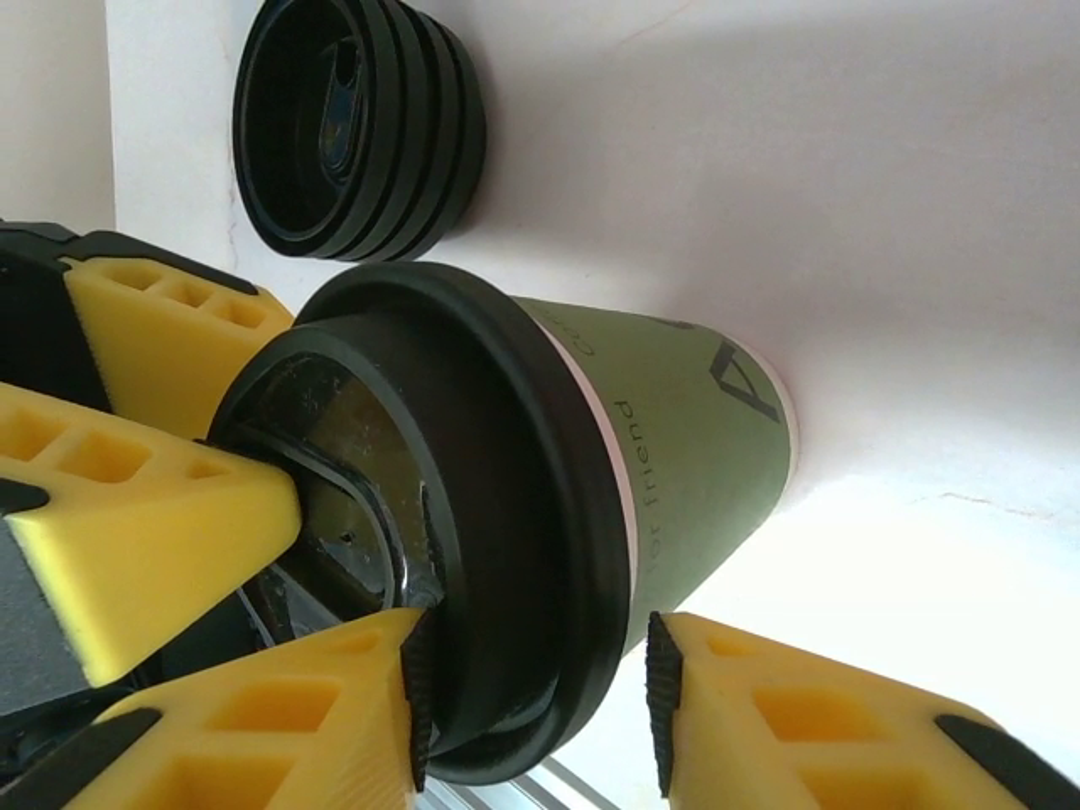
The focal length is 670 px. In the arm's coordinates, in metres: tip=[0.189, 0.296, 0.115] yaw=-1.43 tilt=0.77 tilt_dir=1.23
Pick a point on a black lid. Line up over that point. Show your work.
Black lid: at (490, 507)
Spot straight below the gripper: (546, 642)
Gap right in the image ≈ -0.003 m
Gap up in the image ≈ 0.021 m
Image right, in the arm's axes = (cos(yaw), sin(yaw)) = (cos(-1.43), sin(-1.43)) = (0.140, -0.990)
Image up, in the arm's axes = (-sin(yaw), cos(yaw)) = (0.990, 0.140)
Move = gap right × image right + gap up × image up = -0.003 × (0.140, -0.990) + 0.021 × (0.990, 0.140) = (0.020, 0.006) m
New position = tip + move = (0.189, 0.296) + (0.020, 0.006) = (0.209, 0.302) m
Length of the move = √(0.020² + 0.006²) = 0.021 m
Lined up to begin with (within 0.02 m)? 0.021 ≥ 0.02, so no
